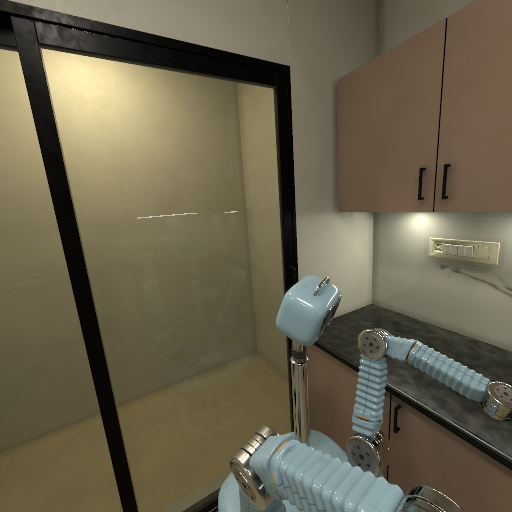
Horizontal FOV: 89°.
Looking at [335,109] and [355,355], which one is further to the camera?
[335,109]

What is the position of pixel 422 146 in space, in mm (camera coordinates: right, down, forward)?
(643, -423, 997)

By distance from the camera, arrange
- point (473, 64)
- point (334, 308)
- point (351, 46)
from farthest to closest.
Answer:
point (351, 46), point (473, 64), point (334, 308)

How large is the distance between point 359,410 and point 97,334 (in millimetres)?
945

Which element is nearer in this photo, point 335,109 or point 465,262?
point 465,262

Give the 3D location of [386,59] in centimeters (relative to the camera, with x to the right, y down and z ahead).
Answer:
(53.6, -80.7, 106.1)

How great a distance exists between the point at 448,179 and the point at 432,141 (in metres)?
0.157

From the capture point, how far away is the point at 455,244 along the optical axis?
1225 mm

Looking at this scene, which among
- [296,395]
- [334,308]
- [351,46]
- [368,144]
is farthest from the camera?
[351,46]

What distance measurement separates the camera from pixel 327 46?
4.068 feet

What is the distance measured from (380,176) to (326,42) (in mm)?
702

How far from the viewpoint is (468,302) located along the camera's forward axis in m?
1.225

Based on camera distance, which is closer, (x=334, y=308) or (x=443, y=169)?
(x=334, y=308)

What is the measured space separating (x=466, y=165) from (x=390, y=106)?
1.313 ft

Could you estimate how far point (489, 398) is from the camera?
650 millimetres

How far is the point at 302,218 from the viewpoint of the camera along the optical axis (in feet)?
4.312

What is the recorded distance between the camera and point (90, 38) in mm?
802

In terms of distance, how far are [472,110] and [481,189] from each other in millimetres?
260

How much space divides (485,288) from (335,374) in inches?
30.70

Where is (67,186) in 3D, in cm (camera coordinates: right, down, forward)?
(-60.3, -22.2, 82.6)

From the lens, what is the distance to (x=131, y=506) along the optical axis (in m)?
1.086

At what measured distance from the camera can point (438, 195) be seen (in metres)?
0.977

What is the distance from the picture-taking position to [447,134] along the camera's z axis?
36.25 inches
